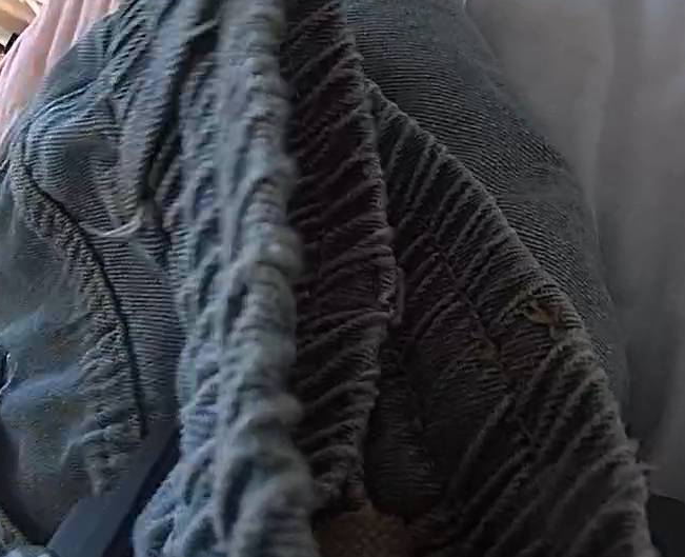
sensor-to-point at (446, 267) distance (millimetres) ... 104
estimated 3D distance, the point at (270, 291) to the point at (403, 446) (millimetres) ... 35
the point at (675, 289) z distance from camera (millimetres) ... 122
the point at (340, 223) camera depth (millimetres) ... 97
